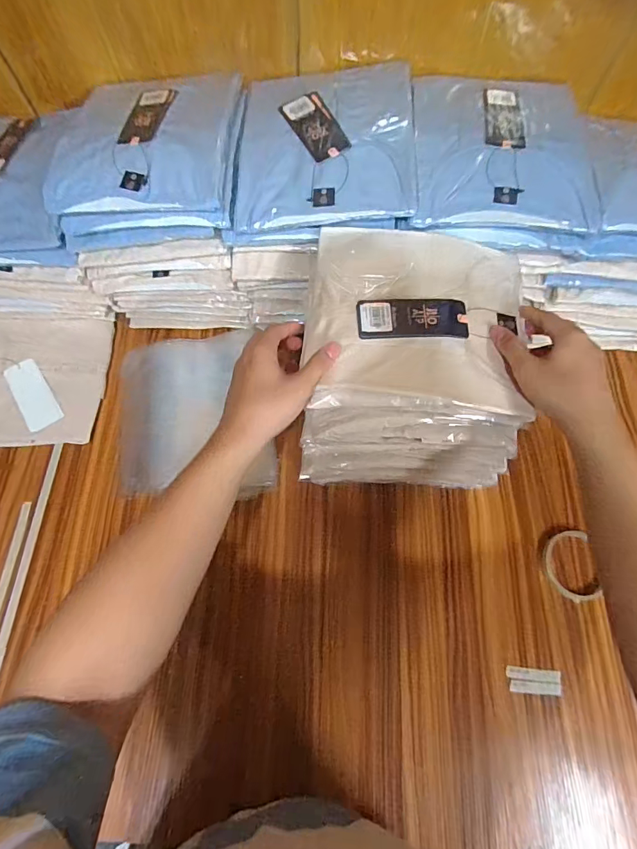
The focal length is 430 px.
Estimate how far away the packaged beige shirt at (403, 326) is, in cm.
47.4
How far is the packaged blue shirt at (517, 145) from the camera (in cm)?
51.5
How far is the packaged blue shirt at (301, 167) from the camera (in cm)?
53.5
